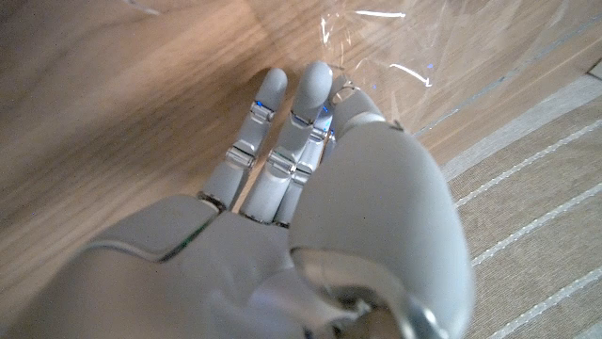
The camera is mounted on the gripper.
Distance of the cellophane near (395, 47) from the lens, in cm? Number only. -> 16.8
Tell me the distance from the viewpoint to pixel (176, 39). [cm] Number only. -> 9.9
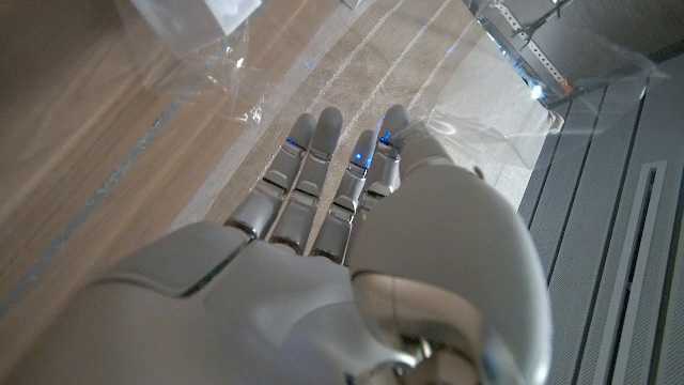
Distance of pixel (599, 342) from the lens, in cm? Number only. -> 105.1
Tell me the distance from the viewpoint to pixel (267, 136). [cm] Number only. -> 57.8
